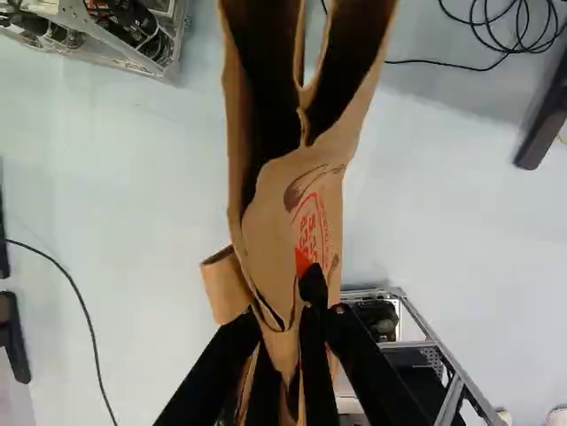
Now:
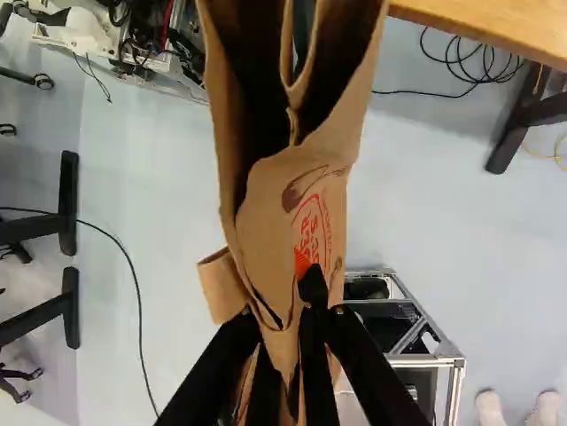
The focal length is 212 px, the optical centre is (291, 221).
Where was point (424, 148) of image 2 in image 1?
[442, 137]
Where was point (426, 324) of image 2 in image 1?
[463, 385]
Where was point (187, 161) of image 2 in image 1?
[134, 155]
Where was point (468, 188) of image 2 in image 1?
[492, 187]
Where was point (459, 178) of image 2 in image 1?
[482, 175]
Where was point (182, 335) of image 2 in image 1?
[147, 367]
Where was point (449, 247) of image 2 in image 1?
[467, 258]
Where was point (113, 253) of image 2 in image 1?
[52, 274]
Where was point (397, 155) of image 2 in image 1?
[407, 146]
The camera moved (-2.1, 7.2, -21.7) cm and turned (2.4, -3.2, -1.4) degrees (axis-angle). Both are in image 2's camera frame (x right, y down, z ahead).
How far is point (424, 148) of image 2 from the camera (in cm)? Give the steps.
Same point in image 1: (442, 137)
Lens distortion: small
Without the rotation = (442, 137) rotated by (-2.4, 3.2, 1.4) degrees = (460, 148)
Disparity in x = 460 - 424 = 36 px
Pixels from centre = 460 - 291 = 169 px
Depth = (focal length * move right - pixels from centre * move ahead) / disparity = (212 * (-2.1) - 169 * (-21.7)) / 36 = (-445.2 - (-3667.3)) / 36 = 3222.1 / 36 = 89.5 cm
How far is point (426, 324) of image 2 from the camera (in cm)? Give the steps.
Same point in image 1: (463, 385)
Lens distortion: too large to triangulate
Estimated depth ~ 59.9 cm
